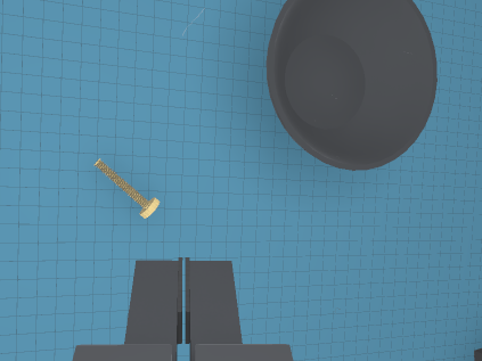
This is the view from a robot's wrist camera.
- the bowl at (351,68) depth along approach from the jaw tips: 15.0 centimeters.
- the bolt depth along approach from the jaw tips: 7.8 centimeters.
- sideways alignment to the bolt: 2.8 centimeters to the left.
